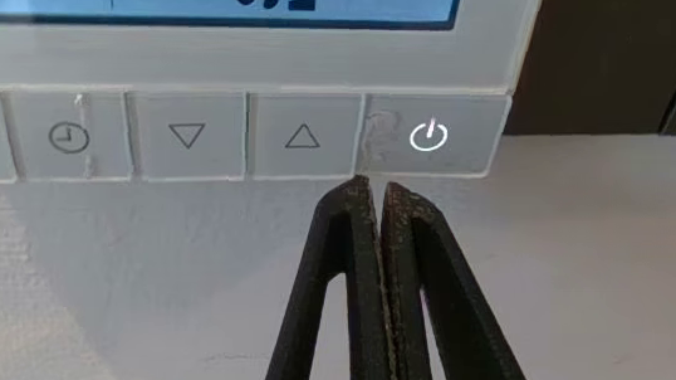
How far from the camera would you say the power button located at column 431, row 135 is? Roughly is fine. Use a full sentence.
The power button located at column 431, row 135 appears at a camera distance of 0.12 meters.
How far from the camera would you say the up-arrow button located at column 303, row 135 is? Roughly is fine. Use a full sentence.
The up-arrow button located at column 303, row 135 appears at a camera distance of 0.12 meters.
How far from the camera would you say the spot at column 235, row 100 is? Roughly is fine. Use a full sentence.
The spot at column 235, row 100 appears at a camera distance of 0.11 meters.
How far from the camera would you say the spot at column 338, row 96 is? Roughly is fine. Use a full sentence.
The spot at column 338, row 96 appears at a camera distance of 0.11 meters.
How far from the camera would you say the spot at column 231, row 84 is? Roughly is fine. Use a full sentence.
The spot at column 231, row 84 appears at a camera distance of 0.11 meters.
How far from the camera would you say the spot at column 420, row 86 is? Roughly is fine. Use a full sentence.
The spot at column 420, row 86 appears at a camera distance of 0.11 meters.
